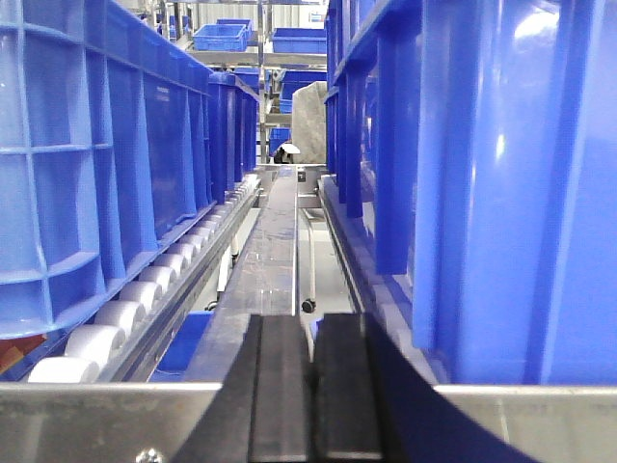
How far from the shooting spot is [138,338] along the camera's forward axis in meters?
0.294

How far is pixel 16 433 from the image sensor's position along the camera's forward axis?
0.168 m

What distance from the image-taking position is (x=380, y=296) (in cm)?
32.4

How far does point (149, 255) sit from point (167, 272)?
0.027m

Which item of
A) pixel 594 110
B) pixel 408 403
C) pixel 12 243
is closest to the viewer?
pixel 408 403

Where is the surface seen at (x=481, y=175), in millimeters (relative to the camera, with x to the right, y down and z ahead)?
(64, -15, 174)

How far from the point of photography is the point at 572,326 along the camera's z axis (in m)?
0.185

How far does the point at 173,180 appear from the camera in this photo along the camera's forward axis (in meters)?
0.440

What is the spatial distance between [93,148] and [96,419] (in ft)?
0.463

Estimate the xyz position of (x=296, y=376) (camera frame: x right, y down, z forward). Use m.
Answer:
(-0.002, 0.030, 0.089)

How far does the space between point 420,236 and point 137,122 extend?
8.70 inches

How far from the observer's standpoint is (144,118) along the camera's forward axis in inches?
13.08

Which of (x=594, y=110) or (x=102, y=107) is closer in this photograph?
(x=594, y=110)

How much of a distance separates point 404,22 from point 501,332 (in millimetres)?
168

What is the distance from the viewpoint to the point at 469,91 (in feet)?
0.567

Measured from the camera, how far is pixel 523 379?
0.191 meters

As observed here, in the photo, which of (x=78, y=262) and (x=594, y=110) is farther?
(x=78, y=262)

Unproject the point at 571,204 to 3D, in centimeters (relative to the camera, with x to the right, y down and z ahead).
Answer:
(9.3, -0.4, 16.8)

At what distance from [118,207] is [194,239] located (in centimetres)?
19.4

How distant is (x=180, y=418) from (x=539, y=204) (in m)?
0.152

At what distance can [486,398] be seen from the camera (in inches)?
6.72

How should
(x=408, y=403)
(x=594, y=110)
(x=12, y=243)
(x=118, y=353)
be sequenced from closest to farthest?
(x=408, y=403), (x=594, y=110), (x=12, y=243), (x=118, y=353)

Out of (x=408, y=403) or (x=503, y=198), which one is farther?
(x=503, y=198)
